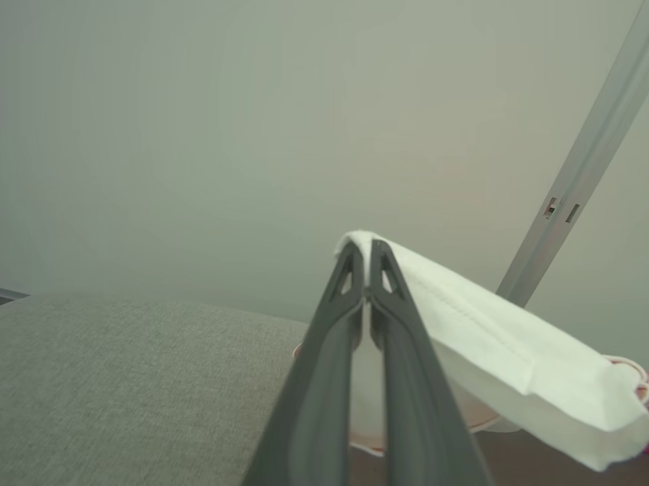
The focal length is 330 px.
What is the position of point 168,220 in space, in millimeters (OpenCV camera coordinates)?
(-247, -37, 545)

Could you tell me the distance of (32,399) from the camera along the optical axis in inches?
8.87

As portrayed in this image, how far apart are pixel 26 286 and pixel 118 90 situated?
40.4 cm

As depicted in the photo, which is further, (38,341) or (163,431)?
(38,341)

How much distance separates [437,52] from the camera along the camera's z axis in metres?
0.429

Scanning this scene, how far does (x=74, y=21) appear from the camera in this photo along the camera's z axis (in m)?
0.430

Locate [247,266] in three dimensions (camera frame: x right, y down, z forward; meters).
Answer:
(-0.130, 0.039, 0.573)

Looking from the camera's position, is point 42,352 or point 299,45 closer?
point 42,352

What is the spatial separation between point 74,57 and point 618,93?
0.775m

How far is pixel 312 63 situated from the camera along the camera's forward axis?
44.0 centimetres

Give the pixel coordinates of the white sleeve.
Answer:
(517,352)

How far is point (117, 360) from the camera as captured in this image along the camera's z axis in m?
0.267

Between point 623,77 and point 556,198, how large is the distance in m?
0.197

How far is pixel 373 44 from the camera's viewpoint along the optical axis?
1.406 ft

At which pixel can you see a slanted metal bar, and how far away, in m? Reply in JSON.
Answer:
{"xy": [592, 148], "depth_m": 0.468}

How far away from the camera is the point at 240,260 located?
569 mm

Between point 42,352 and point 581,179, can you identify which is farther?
point 581,179

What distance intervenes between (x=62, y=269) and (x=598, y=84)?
2.976 ft

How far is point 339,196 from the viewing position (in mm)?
515
